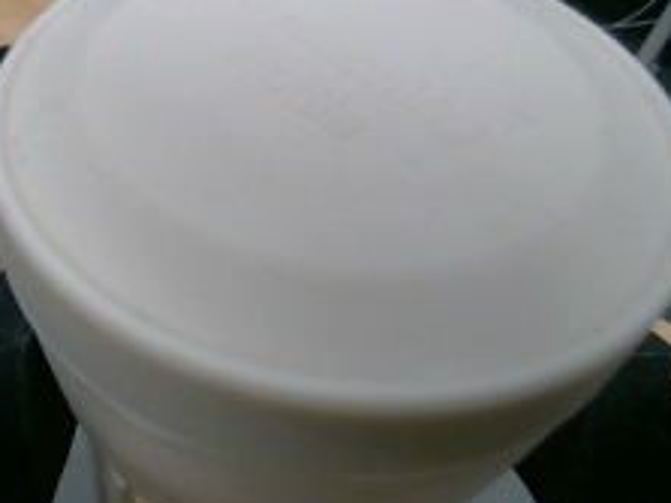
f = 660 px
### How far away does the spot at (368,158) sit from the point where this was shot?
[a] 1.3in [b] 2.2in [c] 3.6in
[b]

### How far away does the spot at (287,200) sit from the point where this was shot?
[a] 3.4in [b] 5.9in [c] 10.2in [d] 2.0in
[d]

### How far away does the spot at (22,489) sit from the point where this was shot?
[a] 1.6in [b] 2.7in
[b]

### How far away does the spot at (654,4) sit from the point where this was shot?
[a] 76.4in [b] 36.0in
[a]

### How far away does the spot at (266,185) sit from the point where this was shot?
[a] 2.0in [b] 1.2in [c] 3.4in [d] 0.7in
[a]

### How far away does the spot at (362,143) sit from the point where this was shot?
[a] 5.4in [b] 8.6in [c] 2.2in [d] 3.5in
[c]

